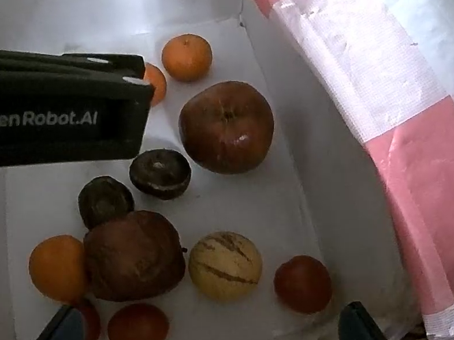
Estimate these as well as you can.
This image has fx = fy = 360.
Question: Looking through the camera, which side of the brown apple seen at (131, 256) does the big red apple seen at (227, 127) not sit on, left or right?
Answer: left

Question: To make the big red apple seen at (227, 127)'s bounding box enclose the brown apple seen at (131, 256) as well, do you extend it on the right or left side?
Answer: left

